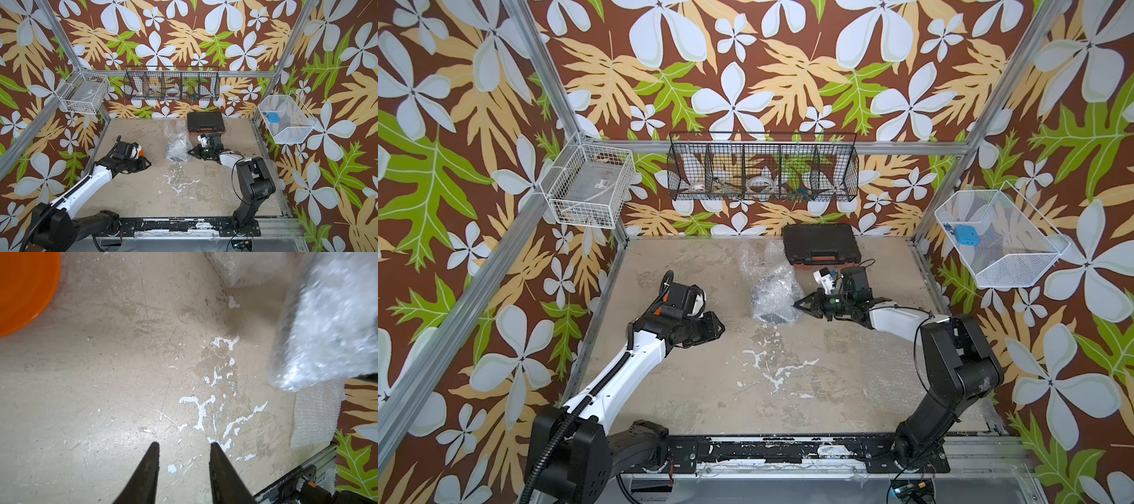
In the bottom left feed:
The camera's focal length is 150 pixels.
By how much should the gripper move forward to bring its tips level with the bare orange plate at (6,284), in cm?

8.4 centimeters along the approach axis.

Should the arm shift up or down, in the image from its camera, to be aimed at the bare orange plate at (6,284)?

Nudge it up.

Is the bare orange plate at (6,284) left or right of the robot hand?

Left.

